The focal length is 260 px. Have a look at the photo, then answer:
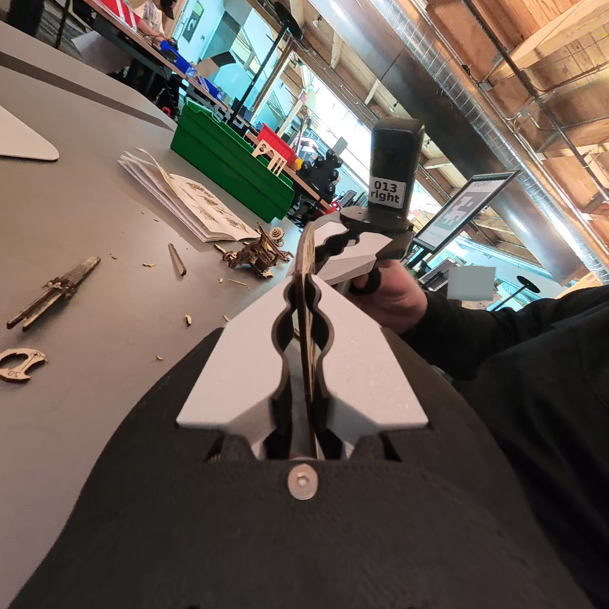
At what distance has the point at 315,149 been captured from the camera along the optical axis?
358.6cm

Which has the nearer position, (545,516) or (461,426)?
(461,426)

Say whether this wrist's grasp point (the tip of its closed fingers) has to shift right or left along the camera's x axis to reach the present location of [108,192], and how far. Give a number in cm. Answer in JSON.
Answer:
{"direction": "left", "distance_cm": 21.5}

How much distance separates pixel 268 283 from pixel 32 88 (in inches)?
15.75

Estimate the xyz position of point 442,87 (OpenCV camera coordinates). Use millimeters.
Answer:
(1721, -2715, 3190)

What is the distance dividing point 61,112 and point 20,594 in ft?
1.673

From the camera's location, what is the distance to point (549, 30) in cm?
244.5

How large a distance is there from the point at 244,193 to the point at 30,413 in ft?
1.919

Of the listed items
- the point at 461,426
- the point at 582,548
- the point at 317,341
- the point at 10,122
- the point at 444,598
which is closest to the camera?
the point at 444,598

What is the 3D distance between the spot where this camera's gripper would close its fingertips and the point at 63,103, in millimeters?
486

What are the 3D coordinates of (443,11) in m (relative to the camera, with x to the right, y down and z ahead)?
(1.687, -3.549, 3.092)

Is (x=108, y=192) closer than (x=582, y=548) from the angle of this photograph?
No

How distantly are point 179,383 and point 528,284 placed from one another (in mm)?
5234

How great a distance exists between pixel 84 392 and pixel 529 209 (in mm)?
5657

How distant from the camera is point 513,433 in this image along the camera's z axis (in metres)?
0.255

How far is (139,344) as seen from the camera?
17.5cm

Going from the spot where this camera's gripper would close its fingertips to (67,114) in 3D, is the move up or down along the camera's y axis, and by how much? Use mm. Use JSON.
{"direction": "up", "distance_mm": 247}

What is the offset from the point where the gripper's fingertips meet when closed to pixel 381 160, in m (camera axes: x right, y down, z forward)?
(0.073, -0.123, 0.093)

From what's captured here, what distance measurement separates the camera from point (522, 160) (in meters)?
3.323

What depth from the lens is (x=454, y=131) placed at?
3.712 meters

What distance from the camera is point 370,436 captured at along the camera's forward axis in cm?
6.0

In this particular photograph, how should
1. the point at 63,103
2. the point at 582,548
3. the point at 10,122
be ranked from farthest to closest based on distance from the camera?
1. the point at 63,103
2. the point at 10,122
3. the point at 582,548

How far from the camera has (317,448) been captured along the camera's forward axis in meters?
0.206

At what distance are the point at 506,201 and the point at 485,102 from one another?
1642mm

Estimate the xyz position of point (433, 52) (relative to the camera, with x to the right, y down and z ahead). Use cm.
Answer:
(149.2, -292.7, 296.4)

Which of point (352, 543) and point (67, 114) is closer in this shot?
point (352, 543)

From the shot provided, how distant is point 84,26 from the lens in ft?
12.642
